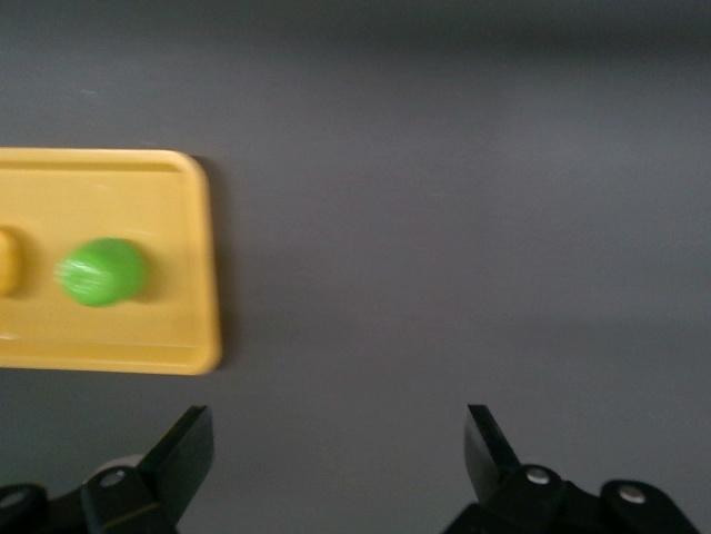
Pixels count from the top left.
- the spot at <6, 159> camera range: 47 cm
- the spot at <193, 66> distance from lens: 46 cm
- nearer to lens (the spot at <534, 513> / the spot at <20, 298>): the spot at <534, 513>
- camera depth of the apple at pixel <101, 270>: 46 cm
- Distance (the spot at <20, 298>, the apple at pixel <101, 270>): 17 cm
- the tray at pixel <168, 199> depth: 49 cm
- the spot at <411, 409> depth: 55 cm
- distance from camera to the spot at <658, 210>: 47 cm
